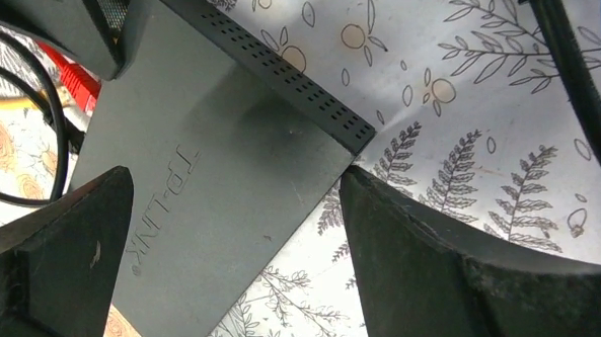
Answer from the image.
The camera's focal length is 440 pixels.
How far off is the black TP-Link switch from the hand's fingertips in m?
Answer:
About 0.013m.
